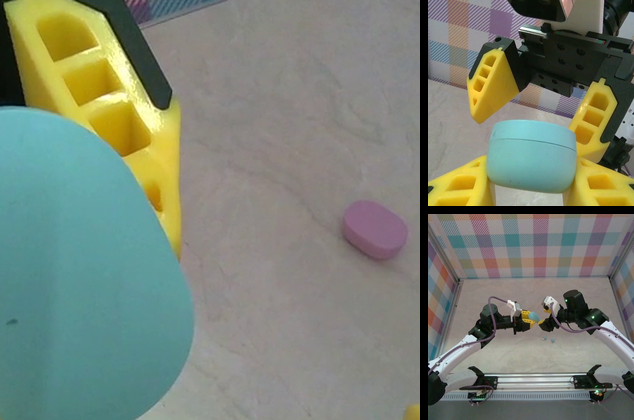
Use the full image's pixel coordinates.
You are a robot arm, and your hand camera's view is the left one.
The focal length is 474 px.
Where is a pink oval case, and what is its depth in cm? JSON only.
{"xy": [374, 229], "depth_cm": 41.9}
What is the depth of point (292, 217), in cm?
46.1
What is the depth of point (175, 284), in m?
0.08
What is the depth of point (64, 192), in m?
0.07
